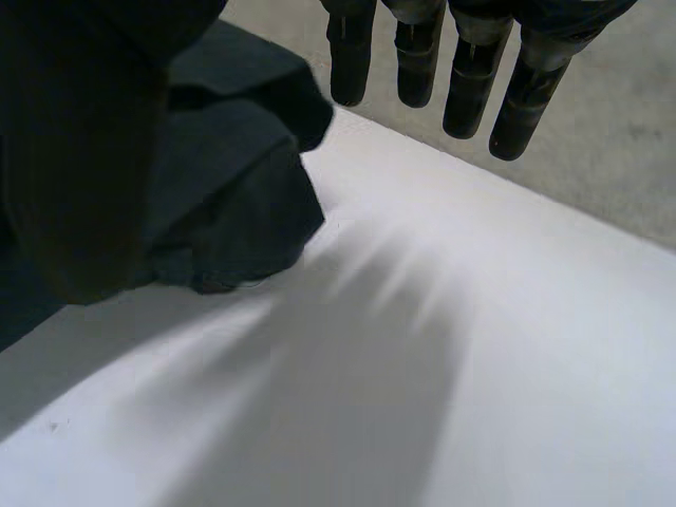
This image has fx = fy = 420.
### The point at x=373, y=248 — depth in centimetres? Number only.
38.1

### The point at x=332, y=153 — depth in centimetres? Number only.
47.8

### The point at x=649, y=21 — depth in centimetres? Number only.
41.9

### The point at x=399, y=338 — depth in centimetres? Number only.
32.0

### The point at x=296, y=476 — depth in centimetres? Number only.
23.6

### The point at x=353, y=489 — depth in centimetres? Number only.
23.9

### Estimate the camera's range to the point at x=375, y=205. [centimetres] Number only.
42.7

